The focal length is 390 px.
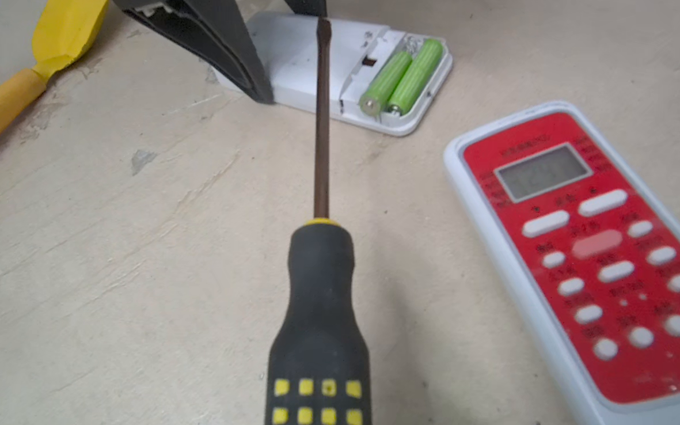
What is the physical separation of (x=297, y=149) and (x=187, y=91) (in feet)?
0.32

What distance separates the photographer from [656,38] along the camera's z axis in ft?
0.62

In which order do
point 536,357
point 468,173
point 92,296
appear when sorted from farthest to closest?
point 92,296 → point 468,173 → point 536,357

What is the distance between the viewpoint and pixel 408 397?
12.8cm

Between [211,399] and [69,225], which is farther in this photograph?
[69,225]

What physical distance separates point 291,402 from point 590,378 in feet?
0.28

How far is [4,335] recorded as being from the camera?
0.17m

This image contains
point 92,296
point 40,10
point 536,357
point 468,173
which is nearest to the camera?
point 536,357

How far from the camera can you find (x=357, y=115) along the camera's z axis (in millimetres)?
193

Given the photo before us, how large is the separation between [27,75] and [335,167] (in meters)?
0.24

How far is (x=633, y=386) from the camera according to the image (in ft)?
0.34

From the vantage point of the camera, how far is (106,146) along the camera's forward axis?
23.4 centimetres

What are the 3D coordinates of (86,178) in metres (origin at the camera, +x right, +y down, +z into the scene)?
(-0.149, -0.019, 0.222)

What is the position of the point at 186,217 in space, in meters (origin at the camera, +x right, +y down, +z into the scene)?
(-0.077, 0.003, 0.190)

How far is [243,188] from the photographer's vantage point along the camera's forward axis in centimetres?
19.3

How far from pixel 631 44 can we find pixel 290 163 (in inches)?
6.47

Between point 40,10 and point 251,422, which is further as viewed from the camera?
point 40,10

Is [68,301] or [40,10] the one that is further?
[40,10]

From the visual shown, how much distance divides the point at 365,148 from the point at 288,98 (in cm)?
5.2

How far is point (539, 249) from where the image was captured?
0.426 ft

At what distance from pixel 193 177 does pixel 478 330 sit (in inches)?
6.06

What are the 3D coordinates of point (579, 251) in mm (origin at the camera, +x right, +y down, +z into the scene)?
(74, 12, 125)

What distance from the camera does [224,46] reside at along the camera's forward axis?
183 millimetres
